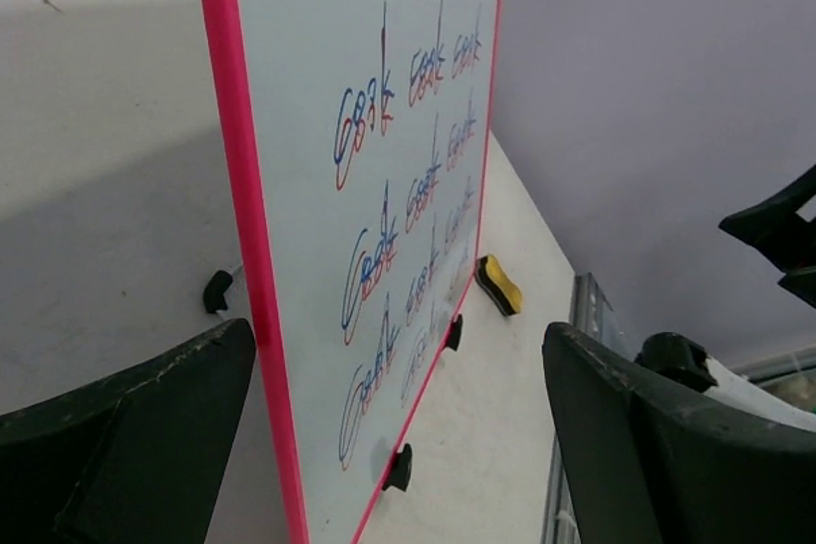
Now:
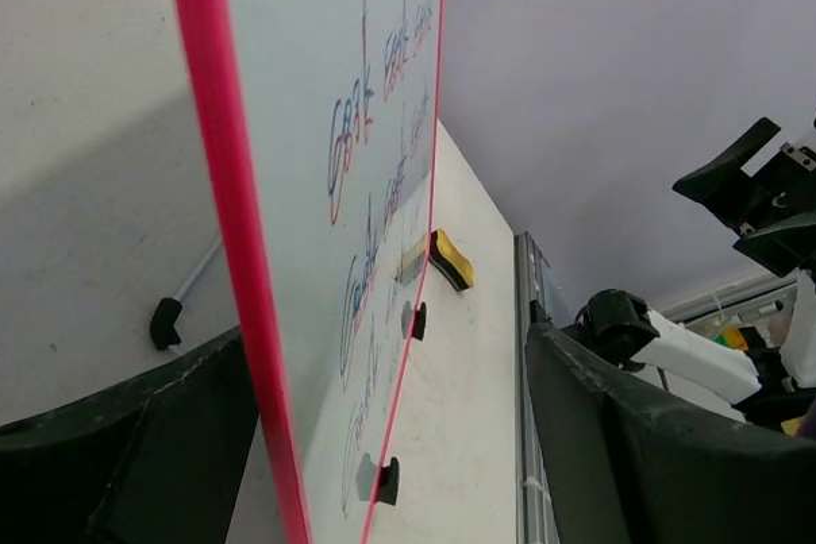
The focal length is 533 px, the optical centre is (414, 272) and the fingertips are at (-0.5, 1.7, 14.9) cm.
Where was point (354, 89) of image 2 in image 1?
[369, 85]
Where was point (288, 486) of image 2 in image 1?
[280, 416]
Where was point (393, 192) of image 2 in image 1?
[421, 192]
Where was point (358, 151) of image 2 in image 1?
[373, 138]
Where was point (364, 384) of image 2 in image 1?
[373, 354]
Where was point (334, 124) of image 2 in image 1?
[343, 107]
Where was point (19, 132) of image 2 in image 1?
[123, 125]
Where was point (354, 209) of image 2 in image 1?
[366, 186]
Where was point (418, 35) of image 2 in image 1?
[459, 60]
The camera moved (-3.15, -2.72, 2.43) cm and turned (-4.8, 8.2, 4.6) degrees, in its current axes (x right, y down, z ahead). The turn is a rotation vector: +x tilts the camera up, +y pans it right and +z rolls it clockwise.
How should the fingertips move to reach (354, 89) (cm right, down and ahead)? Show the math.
In image 1: (369, 85)
Lens distortion: small
With the camera's turn undone = (369, 85) rotated by (4.8, -8.2, -4.6) degrees = (270, 35)
Parallax in x = 270 - 354 = -84 px
Pixels from centre = 270 - 414 = -144 px
Depth = (focal length · move right - pixels from centre · move ahead) / parallax = (533 · (-3.15) - (-144) · 2.43) / (-84) = (-1678.95 - (-349.92)) / (-84) = -1329.03 / (-84) = 15.8 cm
Right of the camera = (x - centre x) · depth / focal length = (354 - 414) · 15.8 / 533 = -1.8 cm
Down from the camera = (y - centre y) · depth / focal length = (89 - 272) · 15.8 / 533 = -5.4 cm
Offset = (right, down, depth) - fingertips = (-1.8, -5.4, 15.8) - (-0.5, 1.7, 14.9) = (-1.3, -7.1, 0.9) cm
Is that point where the fingertips would close? no
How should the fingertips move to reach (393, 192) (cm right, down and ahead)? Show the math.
In image 1: (421, 192)
Lens distortion: small
With the camera's turn undone = (421, 192) rotated by (4.8, -8.2, -4.6) degrees = (335, 147)
Parallax in x = 335 - 393 = -58 px
Pixels from centre = 335 - 414 = -79 px
Depth = (focal length · move right - pixels from centre · move ahead) / parallax = (533 · (-3.15) - (-79) · 2.43) / (-58) = (-1678.95 - (-191.97)) / (-58) = -1486.98 / (-58) = 25.6 cm
Right of the camera = (x - centre x) · depth / focal length = (393 - 414) · 25.6 / 533 = -1.0 cm
Down from the camera = (y - centre y) · depth / focal length = (192 - 272) · 25.6 / 533 = -3.8 cm
Offset = (right, down, depth) - fingertips = (-1.0, -3.8, 25.6) - (-0.5, 1.7, 14.9) = (-0.5, -5.5, 10.7) cm
Is that point where the fingertips would close? no
